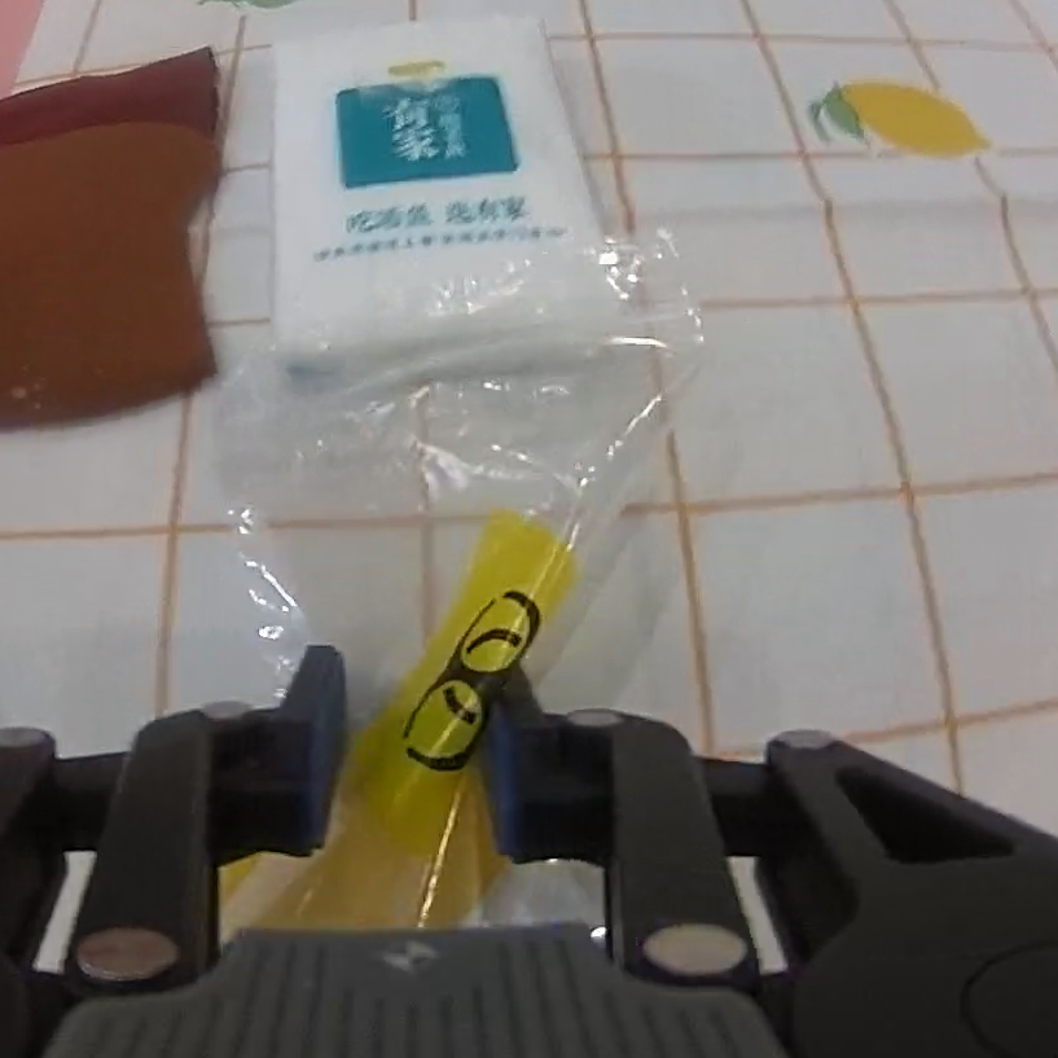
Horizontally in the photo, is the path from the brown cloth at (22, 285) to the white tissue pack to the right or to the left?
Right
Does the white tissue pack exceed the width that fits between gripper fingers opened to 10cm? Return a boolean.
False
